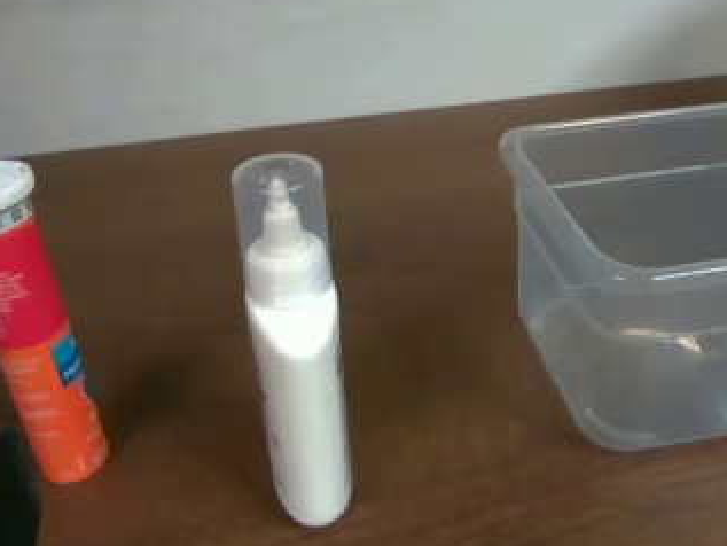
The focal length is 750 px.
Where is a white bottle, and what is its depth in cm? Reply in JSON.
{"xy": [299, 400], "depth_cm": 25.2}
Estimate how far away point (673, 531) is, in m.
0.282
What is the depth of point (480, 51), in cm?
64.1
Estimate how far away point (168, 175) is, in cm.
56.0
